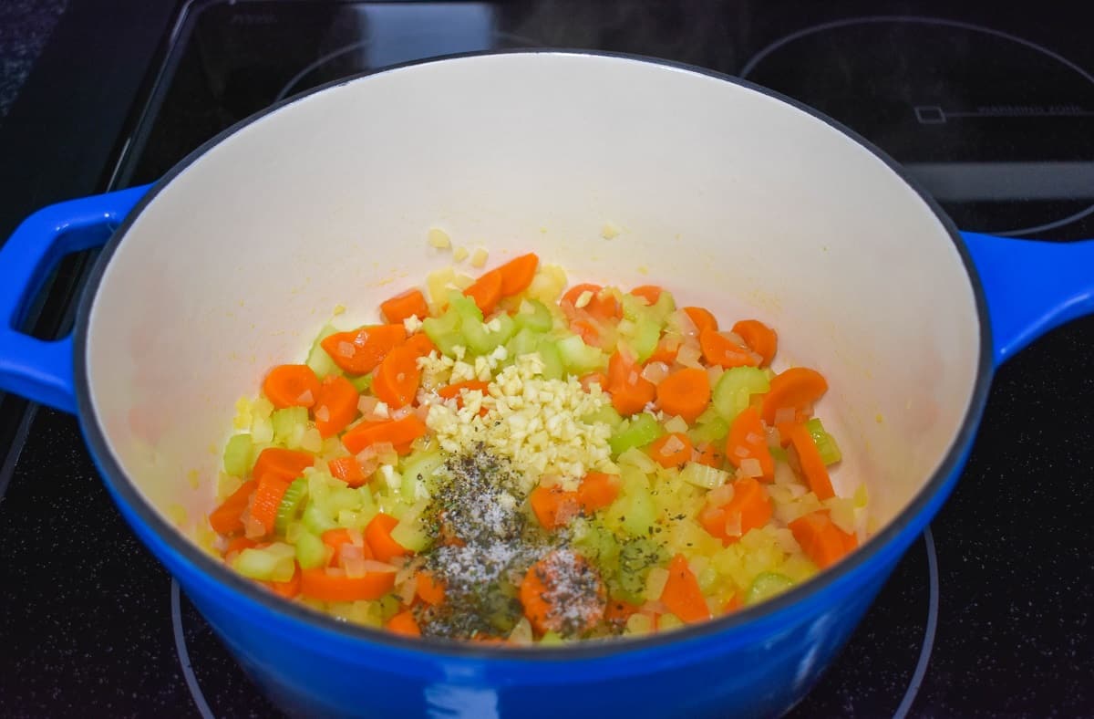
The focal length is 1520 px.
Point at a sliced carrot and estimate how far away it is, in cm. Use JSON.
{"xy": [345, 585], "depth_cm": 49.9}
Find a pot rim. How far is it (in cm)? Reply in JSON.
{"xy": [532, 652], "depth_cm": 38.4}
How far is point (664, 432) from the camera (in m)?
0.562
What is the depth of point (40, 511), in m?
0.527
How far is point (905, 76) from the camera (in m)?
0.676
